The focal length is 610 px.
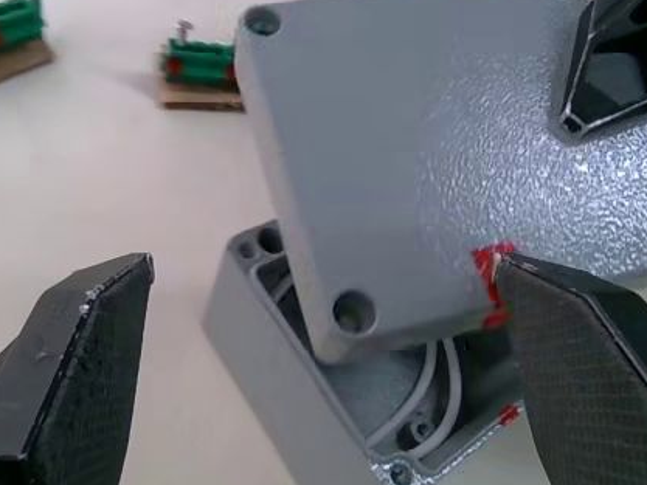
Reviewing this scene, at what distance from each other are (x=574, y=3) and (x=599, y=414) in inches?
3.96

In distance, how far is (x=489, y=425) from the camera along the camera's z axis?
0.140 meters

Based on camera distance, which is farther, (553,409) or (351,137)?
(351,137)

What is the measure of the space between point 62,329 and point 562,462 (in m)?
0.066

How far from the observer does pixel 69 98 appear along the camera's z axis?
210mm

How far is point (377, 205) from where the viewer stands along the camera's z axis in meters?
0.115

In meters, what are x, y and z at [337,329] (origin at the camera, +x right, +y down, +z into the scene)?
(0.002, 0.015, 0.106)

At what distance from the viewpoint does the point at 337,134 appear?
11.8cm

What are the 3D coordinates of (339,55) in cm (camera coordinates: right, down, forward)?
(0.3, -3.8, 12.5)

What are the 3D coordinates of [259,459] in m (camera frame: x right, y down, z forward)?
(-0.017, 0.058, 0.164)

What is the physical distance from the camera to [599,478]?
7.5 cm

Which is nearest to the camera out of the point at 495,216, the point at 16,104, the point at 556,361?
the point at 556,361

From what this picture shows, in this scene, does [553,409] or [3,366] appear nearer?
[3,366]

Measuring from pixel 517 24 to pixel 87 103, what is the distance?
0.487 feet

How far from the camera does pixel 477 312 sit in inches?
4.41

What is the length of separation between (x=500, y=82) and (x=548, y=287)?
0.185ft

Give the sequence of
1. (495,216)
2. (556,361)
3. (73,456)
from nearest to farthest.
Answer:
(73,456), (556,361), (495,216)

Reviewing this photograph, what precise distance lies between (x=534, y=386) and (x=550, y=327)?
10mm

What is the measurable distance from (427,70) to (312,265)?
4.9cm

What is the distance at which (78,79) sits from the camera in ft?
0.710

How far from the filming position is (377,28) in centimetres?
12.9

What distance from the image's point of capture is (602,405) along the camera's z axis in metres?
0.074

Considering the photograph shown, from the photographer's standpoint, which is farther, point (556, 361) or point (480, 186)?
point (480, 186)
